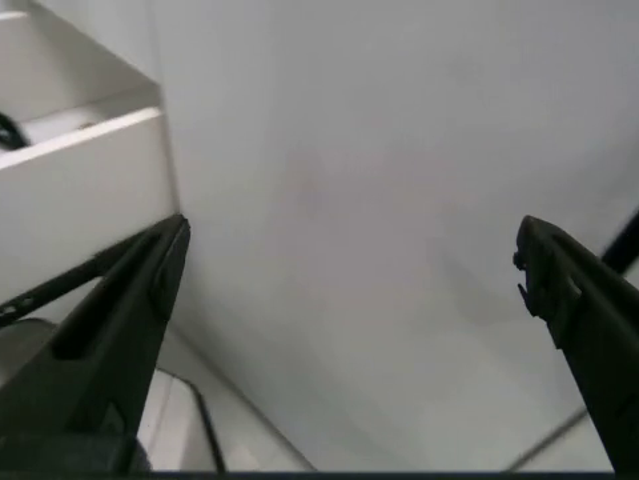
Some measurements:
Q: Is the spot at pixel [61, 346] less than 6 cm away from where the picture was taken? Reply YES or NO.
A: NO
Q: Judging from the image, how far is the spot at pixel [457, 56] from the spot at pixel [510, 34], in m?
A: Best guess: 0.025 m.
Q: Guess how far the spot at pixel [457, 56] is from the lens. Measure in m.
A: Close to 0.191 m.
